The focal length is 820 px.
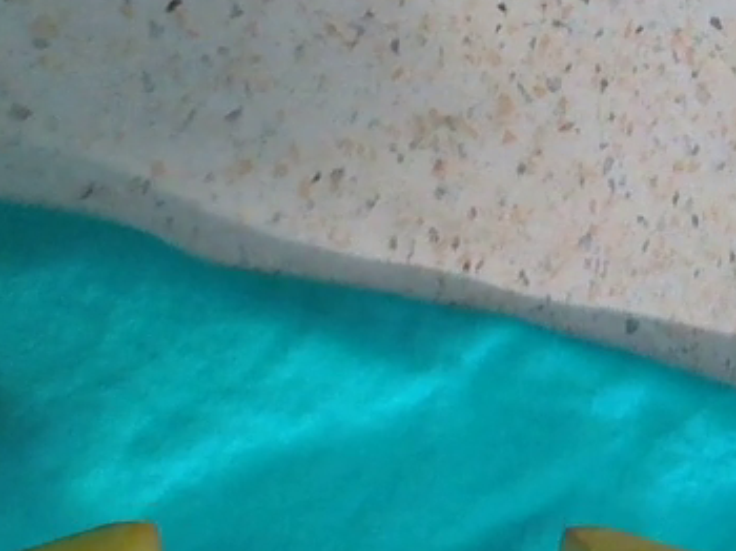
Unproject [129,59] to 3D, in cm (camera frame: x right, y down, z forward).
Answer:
(-3.5, -3.1, 11.7)

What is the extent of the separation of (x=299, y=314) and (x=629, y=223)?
0.269ft

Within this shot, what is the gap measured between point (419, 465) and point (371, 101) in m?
0.065

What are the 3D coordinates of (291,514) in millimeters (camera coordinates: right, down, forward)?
(-13, 40, 139)

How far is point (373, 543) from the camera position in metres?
0.146

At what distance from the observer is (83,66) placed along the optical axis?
114mm

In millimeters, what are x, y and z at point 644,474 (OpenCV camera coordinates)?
(58, 42, 172)

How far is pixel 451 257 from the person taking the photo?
15.2 centimetres

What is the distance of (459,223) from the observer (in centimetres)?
15.2

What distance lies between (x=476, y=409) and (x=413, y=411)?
0.014m

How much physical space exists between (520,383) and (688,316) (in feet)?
0.192

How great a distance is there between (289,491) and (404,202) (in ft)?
0.175

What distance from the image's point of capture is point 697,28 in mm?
179

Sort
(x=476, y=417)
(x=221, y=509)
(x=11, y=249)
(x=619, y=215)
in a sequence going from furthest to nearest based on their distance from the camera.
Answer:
(x=619, y=215), (x=476, y=417), (x=221, y=509), (x=11, y=249)

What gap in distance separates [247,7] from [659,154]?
9.9 cm

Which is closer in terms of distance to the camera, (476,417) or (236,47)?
(236,47)

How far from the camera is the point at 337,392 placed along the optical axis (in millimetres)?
136

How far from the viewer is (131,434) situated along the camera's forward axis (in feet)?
0.396

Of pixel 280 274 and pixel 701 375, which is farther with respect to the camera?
pixel 701 375

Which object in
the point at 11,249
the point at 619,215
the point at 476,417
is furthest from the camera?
the point at 619,215

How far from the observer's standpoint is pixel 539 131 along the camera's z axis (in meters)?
0.159

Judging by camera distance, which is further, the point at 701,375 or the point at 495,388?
the point at 701,375

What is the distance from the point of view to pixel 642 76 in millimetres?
172
